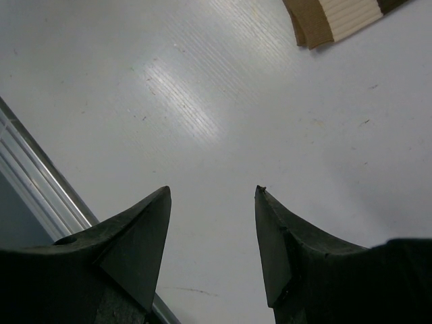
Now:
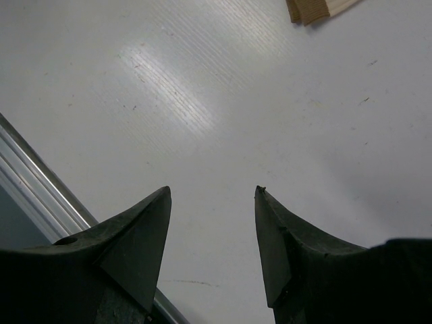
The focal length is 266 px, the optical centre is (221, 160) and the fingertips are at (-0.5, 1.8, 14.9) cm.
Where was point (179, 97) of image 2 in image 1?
[188, 111]
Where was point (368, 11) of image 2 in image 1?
[370, 38]
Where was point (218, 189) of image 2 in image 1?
[221, 200]
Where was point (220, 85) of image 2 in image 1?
[227, 101]
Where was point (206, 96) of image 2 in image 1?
[214, 110]
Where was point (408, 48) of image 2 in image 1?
[407, 75]
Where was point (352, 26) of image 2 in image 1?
[355, 52]
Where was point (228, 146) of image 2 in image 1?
[232, 160]
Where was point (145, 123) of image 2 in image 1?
[154, 134]
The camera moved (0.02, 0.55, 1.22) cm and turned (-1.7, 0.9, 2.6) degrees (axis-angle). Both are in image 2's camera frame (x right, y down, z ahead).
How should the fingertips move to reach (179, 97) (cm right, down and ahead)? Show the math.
Same point in image 1: (188, 111)
Lens distortion: small
Corrected for the turn = (188, 111) rotated by (1.7, -0.9, -2.6) degrees = (181, 104)
Parallax in y = 104 - 97 = 7 px, too small to triangulate
Estimated depth ≈ 32.5 cm
Right of the camera = (x - centre x) · depth / focal length = (179 - 221) · 32.5 / 266 = -5.1 cm
Down from the camera = (y - centre y) · depth / focal length = (97 - 160) · 32.5 / 266 = -7.7 cm
Offset = (right, down, depth) - fingertips = (-5.1, -7.7, 32.5) - (-0.5, 1.8, 14.9) = (-4.6, -9.5, 17.6) cm
Between the fingers? no
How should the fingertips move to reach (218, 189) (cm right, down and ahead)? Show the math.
Same point in image 1: (221, 200)
Lens distortion: small
Corrected for the turn = (221, 200) rotated by (1.7, -0.9, -2.6) degrees = (218, 192)
Parallax in y = 192 - 189 = 3 px, too small to triangulate
Estimated depth ≈ 33.3 cm
Right of the camera = (x - centre x) · depth / focal length = (218 - 221) · 33.3 / 266 = -0.4 cm
Down from the camera = (y - centre y) · depth / focal length = (189 - 160) · 33.3 / 266 = 3.6 cm
Offset = (right, down, depth) - fingertips = (-0.4, 3.6, 33.3) - (-0.5, 1.8, 14.9) = (0.1, 1.8, 18.4) cm
Between the fingers? no
